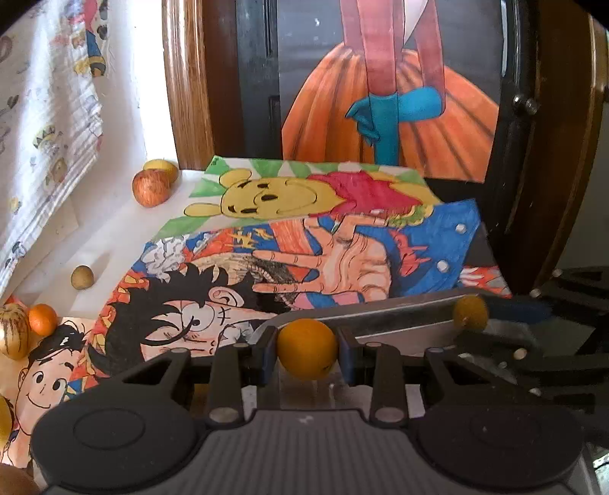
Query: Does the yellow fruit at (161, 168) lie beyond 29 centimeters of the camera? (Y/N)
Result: Y
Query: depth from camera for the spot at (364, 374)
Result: Approx. 9.7 centimeters
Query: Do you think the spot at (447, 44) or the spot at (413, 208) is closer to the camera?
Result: The spot at (413, 208)
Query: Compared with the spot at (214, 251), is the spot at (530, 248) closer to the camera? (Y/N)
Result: N
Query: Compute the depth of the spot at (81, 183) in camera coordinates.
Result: Approx. 28.7 centimeters
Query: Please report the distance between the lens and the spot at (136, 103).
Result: Approx. 37.7 centimeters
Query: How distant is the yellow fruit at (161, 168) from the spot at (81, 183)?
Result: Approx. 14.1 centimeters
